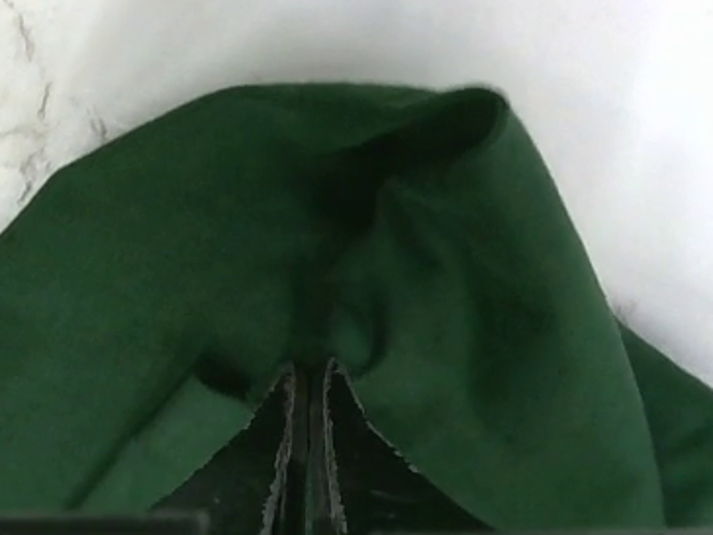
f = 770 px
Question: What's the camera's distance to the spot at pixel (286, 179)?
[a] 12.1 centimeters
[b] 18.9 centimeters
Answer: [b]

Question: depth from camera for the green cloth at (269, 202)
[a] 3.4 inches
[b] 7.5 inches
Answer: [b]

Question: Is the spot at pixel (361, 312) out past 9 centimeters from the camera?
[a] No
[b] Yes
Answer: [b]

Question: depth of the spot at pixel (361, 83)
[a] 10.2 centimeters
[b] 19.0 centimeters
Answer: [b]

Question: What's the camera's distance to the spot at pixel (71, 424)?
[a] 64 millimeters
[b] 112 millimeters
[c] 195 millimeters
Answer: [c]

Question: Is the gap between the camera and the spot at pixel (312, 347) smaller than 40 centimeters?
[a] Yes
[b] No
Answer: [a]

